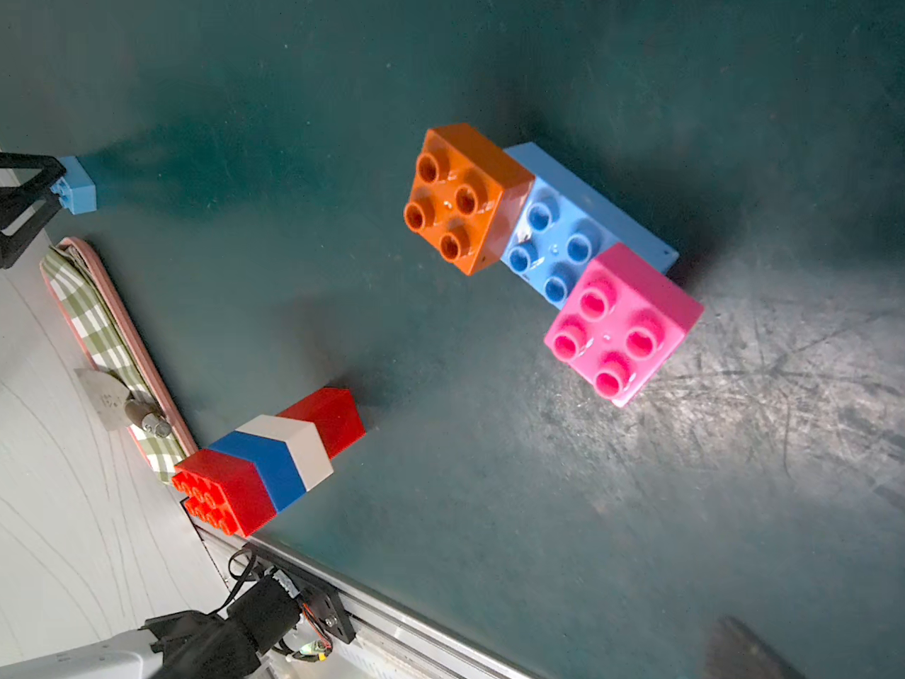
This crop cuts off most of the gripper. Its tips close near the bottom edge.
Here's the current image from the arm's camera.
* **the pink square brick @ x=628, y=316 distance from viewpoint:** 13 cm
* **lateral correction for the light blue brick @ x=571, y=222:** 4 cm to the right
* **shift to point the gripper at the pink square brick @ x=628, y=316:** 5 cm to the right, 4 cm up
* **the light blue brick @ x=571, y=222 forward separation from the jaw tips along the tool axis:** 10 cm
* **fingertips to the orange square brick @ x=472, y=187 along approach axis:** 9 cm
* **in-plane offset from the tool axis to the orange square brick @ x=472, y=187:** 0 cm to the right, 7 cm up
